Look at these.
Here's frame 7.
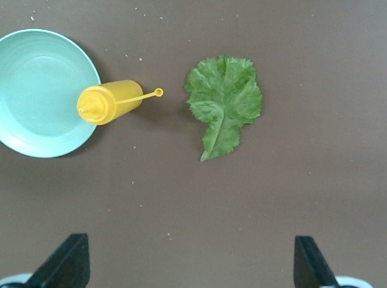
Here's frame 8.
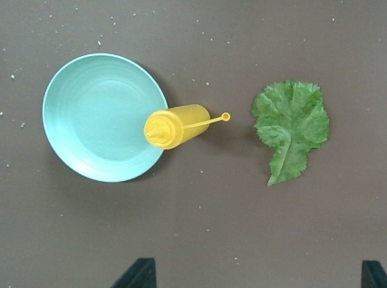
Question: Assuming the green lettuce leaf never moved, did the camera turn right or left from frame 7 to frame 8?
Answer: left

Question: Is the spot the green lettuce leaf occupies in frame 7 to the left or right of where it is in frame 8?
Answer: left

